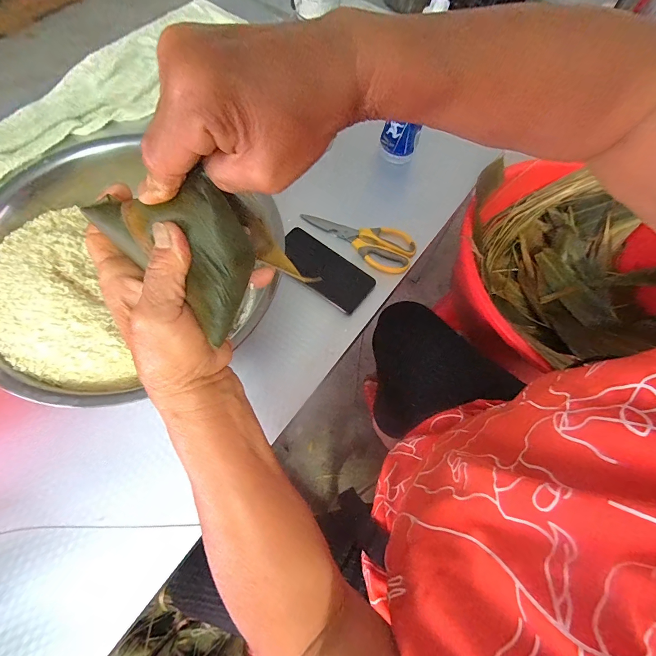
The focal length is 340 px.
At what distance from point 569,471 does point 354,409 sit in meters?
0.81

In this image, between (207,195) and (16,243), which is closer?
(207,195)

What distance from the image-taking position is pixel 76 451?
434mm

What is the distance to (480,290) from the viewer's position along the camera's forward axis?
0.62 metres

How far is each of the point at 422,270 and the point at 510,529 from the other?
100.3cm

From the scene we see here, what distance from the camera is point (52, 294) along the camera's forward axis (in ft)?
1.29

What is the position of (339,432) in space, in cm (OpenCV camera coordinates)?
(3.3, 29.7, 97.3)

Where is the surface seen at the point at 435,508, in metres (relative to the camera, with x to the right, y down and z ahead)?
(0.082, 0.138, 0.263)

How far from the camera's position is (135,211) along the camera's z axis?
0.20 metres

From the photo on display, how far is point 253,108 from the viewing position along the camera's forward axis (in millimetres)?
144

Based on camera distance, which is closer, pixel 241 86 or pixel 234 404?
pixel 241 86

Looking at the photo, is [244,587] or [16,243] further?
[16,243]

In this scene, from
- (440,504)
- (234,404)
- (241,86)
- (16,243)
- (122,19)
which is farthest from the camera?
(122,19)

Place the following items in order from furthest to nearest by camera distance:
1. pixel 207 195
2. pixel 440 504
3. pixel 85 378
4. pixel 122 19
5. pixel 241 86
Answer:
pixel 122 19 → pixel 85 378 → pixel 440 504 → pixel 207 195 → pixel 241 86

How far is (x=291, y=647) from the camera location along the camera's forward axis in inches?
8.11

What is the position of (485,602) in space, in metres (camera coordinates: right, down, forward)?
(0.085, 0.149, 0.186)

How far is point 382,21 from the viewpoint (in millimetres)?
163

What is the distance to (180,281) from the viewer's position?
18.8 cm

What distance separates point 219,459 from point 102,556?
1.022ft

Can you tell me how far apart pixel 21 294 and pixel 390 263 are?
0.48 m

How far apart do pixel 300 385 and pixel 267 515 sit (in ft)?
0.87

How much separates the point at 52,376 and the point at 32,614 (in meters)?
0.25

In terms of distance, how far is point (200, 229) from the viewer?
7.56 inches
